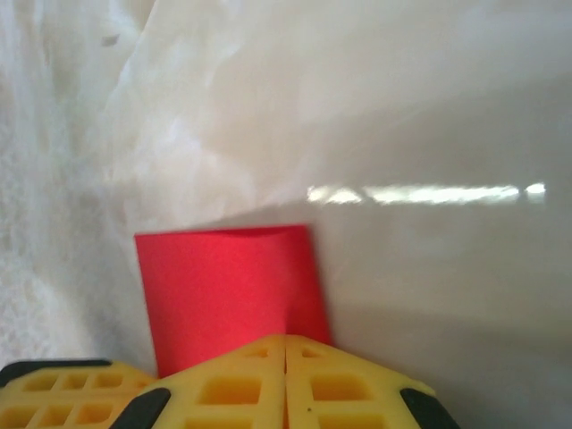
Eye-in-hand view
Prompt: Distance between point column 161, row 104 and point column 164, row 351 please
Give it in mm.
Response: Best guess: 94mm.

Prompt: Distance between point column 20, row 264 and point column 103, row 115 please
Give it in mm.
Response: Best guess: 203mm.

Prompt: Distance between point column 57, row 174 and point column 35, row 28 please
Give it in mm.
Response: Best guess: 76mm.

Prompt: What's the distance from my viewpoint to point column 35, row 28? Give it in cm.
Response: Around 18.2cm.

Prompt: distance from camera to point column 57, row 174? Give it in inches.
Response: Maybe 7.6in.

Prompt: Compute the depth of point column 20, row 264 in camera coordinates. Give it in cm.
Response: Looks like 27.6cm.

